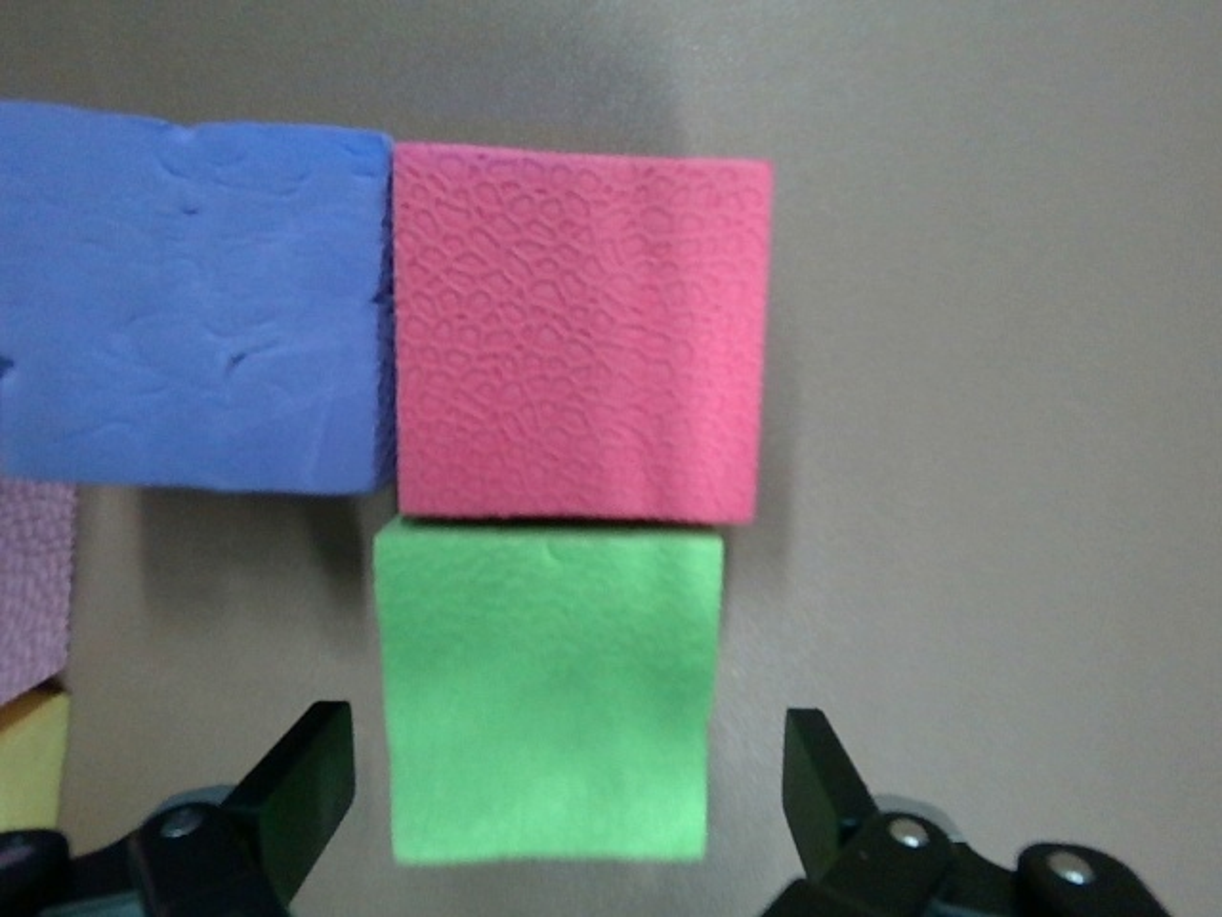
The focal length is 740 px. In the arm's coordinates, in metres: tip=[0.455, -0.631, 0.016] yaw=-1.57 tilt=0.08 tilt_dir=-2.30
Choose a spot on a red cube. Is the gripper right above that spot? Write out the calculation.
Red cube: pixel (583, 342)
Where the gripper would land: (570, 746)
Error right in the picture ≈ 0.005 m
Error up in the picture ≈ 0.087 m
Picture right, in the arm's axes = (cos(yaw), sin(yaw)) = (cos(-1.57), sin(-1.57)) = (0.001, -1.000)
Picture up, in the arm's axes = (-sin(yaw), cos(yaw)) = (1.000, 0.001)
Move = error right × picture right + error up × picture up = 0.005 × (0.001, -1.000) + 0.087 × (1.000, 0.001) = (0.087, -0.005) m
New position = tip + move = (0.455, -0.631) + (0.087, -0.005) = (0.542, -0.636) m
Distance to move = √(0.087² + (-0.005)²) = 0.087 m
Lined up (within 0.02 m)? 0.087 ≥ 0.02, so no
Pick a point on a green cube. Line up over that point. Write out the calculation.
Green cube: pixel (548, 694)
Where the gripper would land: (570, 746)
Error right in the picture ≈ -0.003 m
Error up in the picture ≈ 0.025 m
Picture right, in the arm's axes = (cos(yaw), sin(yaw)) = (cos(-1.57), sin(-1.57)) = (0.001, -1.000)
Picture up, in the arm's axes = (-sin(yaw), cos(yaw)) = (1.000, 0.001)
Move = error right × picture right + error up × picture up = -0.003 × (0.001, -1.000) + 0.025 × (1.000, 0.001) = (0.025, 0.003) m
New position = tip + move = (0.455, -0.631) + (0.025, 0.003) = (0.480, -0.628) m
Distance to move = √(0.025² + 0.003²) = 0.025 m
Lined up to begin with (within 0.02 m)? 0.025 ≥ 0.02, so no
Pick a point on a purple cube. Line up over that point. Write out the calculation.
Purple cube: pixel (31, 581)
Where the gripper would land: (570, 746)
Error right in the picture ≈ -0.118 m
Error up in the picture ≈ 0.039 m
Picture right, in the arm's axes = (cos(yaw), sin(yaw)) = (cos(-1.57), sin(-1.57)) = (0.001, -1.000)
Picture up, in the arm's axes = (-sin(yaw), cos(yaw)) = (1.000, 0.001)
Move = error right × picture right + error up × picture up = -0.118 × (0.001, -1.000) + 0.039 × (1.000, 0.001) = (0.039, 0.118) m
New position = tip + move = (0.455, -0.631) + (0.039, 0.118) = (0.494, -0.513) m
Distance to move = √(0.039² + 0.118²) = 0.124 m
Lined up to begin with (within 0.02 m)? 0.124 ≥ 0.02, so no
